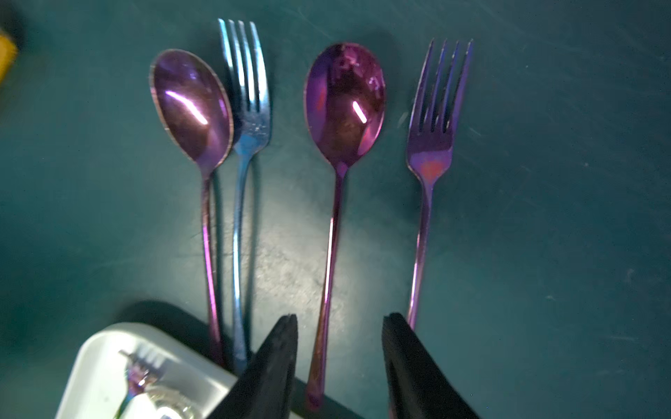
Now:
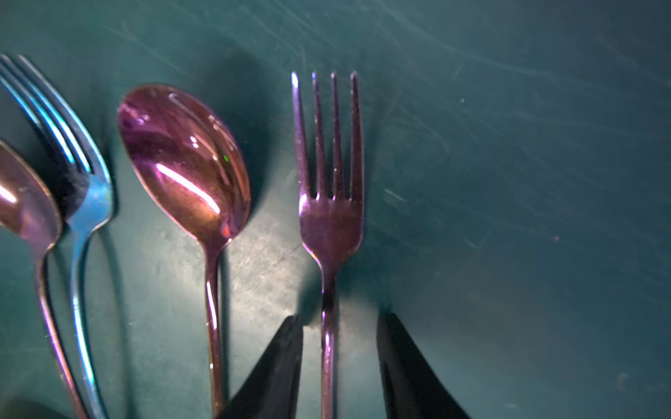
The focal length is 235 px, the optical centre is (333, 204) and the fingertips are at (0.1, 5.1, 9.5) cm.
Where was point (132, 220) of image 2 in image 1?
[276, 153]
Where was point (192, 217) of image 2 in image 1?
[333, 144]
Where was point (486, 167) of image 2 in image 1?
[540, 113]
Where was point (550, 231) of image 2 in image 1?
[582, 160]
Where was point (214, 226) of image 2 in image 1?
[350, 149]
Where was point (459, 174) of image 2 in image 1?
[521, 118]
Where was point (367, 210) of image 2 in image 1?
[455, 142]
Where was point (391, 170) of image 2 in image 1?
[475, 114]
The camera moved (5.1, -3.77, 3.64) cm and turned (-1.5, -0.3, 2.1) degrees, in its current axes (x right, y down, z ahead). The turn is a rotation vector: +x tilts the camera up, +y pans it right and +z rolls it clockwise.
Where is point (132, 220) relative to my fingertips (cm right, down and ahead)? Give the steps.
In image 1: (276, 153)
Lens distortion: small
Corrected for the turn = (276, 153) rotated by (1.5, 0.3, -2.1) degrees = (275, 149)
Disparity in x = 275 - 132 = 143 px
Pixels from centre = 275 - 333 = -58 px
Depth = (focal length * move right - pixels from centre * move ahead) / disparity = (235 * 5.1 - (-58) * 3.64) / 143 = (1198.5 - (-211.12)) / 143 = 1409.62 / 143 = 9.9 cm
Right of the camera = (x - centre x) * depth / focal length = (132 - 333) * 9.9 / 235 = -8.5 cm
Down from the camera = (y - centre y) * depth / focal length = (220 - 204) * 9.9 / 235 = 0.7 cm
Offset = (right, down, depth) - fingertips = (-8.5, 0.7, 9.9) - (0.1, 5.1, 9.5) = (-8.6, -4.4, 0.4) cm
Between the fingers? no
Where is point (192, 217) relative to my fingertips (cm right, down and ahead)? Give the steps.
In image 1: (333, 144)
Lens distortion: small
Corrected for the turn = (333, 144) rotated by (1.5, 0.3, -2.1) degrees = (332, 137)
Disparity in x = 332 - 192 = 140 px
Pixels from centre = 332 - 333 = -1 px
Depth = (focal length * move right - pixels from centre * move ahead) / disparity = (235 * 5.1 - (-1) * 3.64) / 140 = (1198.5 - (-3.64)) / 140 = 1202.14 / 140 = 8.6 cm
Right of the camera = (x - centre x) * depth / focal length = (192 - 333) * 8.6 / 235 = -5.2 cm
Down from the camera = (y - centre y) * depth / focal length = (217 - 204) * 8.6 / 235 = 0.5 cm
Offset = (right, down, depth) - fingertips = (-5.2, 0.5, 8.6) - (0.1, 5.1, 9.5) = (-5.3, -4.6, -0.9) cm
Between the fingers? no
